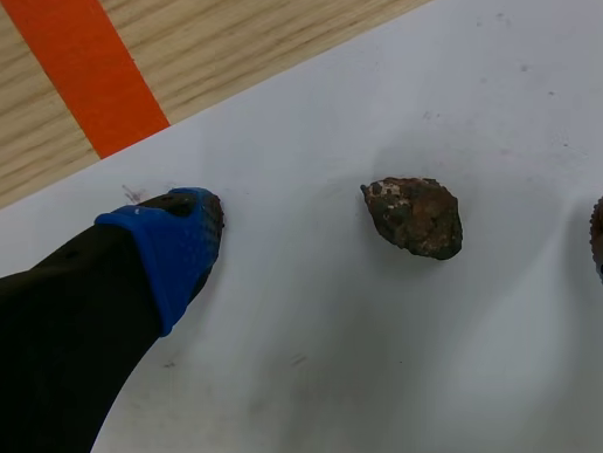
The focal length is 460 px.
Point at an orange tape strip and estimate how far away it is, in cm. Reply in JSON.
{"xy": [74, 38], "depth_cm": 10.7}
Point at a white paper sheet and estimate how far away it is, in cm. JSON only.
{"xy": [341, 390], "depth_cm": 14.0}
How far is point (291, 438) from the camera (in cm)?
14.4
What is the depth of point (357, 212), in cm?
12.4
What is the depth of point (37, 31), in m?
0.106
